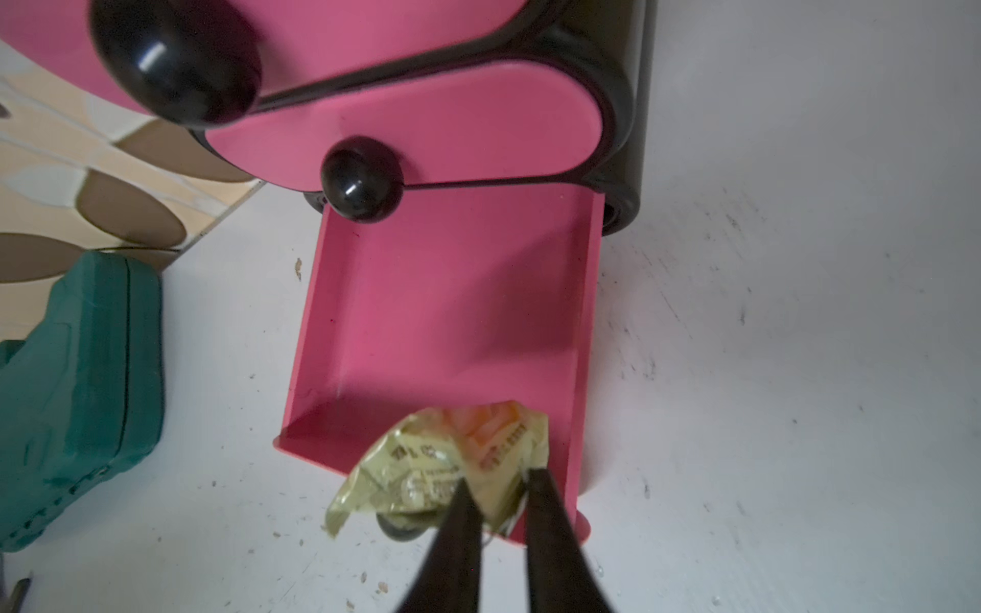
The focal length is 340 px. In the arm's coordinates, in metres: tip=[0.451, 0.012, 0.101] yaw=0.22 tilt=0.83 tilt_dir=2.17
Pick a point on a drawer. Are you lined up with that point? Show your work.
Drawer: at (450, 319)
Going straight down, the gripper lands at: (565, 458)
Gap right in the picture ≈ -0.059 m
Gap up in the picture ≈ 0.069 m
Picture right, in the arm's axes = (cos(yaw), sin(yaw)) = (cos(0.22), sin(0.22)) = (0.976, 0.218)
Picture up, in the arm's axes = (-sin(yaw), cos(yaw)) = (-0.218, 0.976)
Move = gap right × picture right + gap up × picture up = -0.059 × (0.976, 0.218) + 0.069 × (-0.218, 0.976) = (-0.073, 0.054) m
New position = tip + move = (0.451, 0.012) + (-0.073, 0.054) = (0.378, 0.066) m
Length of the move = √((-0.073)² + 0.054²) = 0.091 m
Lined up (within 0.02 m)? 0.091 ≥ 0.02, so no
